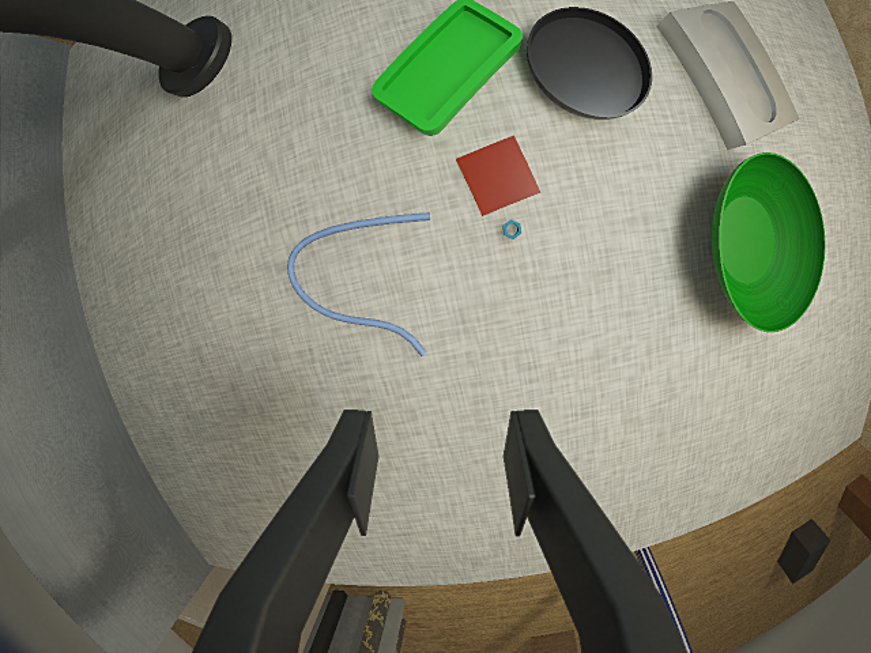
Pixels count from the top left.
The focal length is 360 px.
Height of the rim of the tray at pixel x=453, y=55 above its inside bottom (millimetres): 8
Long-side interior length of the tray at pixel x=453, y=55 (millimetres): 100
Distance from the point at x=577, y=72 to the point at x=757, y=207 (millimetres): 202
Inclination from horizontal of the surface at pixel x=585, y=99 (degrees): 0
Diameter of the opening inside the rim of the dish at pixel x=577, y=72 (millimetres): 99
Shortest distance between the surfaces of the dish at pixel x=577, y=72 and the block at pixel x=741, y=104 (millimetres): 42
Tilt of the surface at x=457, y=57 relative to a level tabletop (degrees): 0
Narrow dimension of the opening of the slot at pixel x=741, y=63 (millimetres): 43
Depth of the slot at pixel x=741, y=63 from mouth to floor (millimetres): 7
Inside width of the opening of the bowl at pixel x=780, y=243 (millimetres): 144
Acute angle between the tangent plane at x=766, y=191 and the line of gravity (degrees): 48
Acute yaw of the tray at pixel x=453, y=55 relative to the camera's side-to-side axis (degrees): 51
